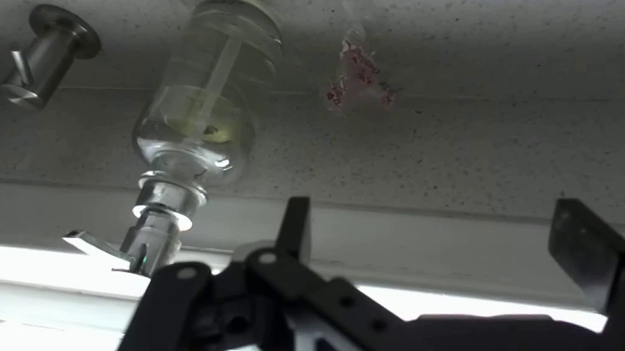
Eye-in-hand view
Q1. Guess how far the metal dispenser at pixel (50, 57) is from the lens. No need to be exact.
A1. About 0.36 m

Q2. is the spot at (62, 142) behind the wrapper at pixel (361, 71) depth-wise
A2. Yes

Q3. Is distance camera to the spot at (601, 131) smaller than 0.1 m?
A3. No

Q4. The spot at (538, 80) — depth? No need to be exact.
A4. About 0.32 m

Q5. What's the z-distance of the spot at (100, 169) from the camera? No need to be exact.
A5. About 0.39 m

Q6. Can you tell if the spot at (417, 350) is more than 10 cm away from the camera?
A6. No

